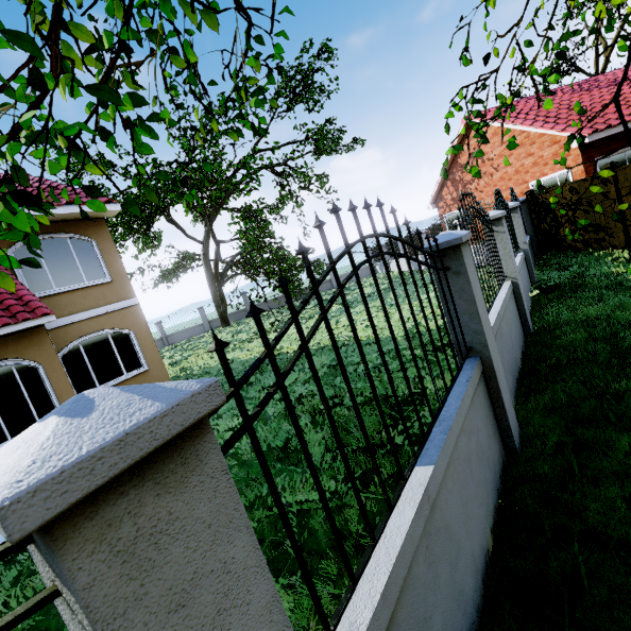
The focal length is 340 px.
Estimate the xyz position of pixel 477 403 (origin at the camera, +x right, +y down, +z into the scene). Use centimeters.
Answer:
(160, 87, 341)

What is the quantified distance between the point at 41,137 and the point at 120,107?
144 cm

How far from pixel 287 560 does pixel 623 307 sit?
738cm

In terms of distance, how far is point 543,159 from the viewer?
1402 centimetres

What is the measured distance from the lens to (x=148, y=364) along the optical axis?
433 inches

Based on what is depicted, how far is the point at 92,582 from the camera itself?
67cm

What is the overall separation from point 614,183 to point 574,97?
923 cm

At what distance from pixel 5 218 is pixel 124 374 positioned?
997cm

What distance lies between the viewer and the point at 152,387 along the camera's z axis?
0.87 m

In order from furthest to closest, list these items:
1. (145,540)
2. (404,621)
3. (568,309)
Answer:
(568,309), (404,621), (145,540)

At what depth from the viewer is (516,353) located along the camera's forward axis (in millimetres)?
5719

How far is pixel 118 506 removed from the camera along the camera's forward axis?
0.73m

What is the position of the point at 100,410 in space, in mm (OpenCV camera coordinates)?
(-500, 220, 783)

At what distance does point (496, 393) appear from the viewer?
3782 millimetres

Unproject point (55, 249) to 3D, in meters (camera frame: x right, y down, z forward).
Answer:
(-7.42, -1.90, 9.56)

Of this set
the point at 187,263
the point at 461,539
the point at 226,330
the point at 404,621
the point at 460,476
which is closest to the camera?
the point at 404,621

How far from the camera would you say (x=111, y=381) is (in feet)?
33.0

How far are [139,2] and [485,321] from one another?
12.5 feet

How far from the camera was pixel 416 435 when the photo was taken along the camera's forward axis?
16.4 feet

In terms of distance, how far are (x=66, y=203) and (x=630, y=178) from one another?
51.7ft

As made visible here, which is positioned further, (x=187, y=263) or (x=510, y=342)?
(x=187, y=263)

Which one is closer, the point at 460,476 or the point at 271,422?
the point at 460,476

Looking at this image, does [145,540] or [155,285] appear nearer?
[145,540]
